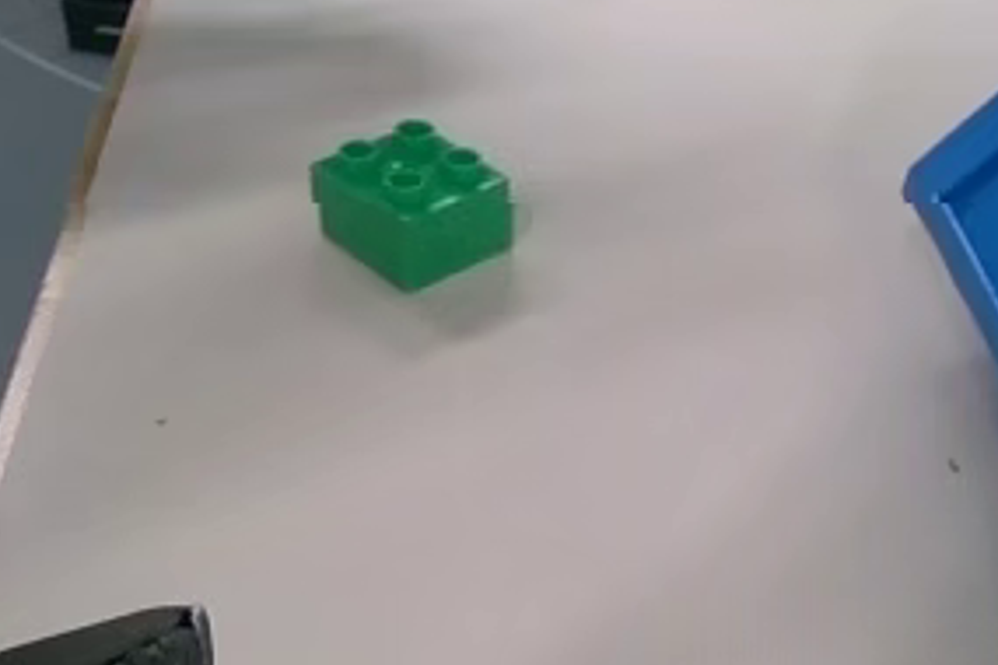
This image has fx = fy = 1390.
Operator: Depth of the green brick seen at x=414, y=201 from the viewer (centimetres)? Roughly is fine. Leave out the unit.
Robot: 29
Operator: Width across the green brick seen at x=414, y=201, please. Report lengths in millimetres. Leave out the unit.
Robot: 41
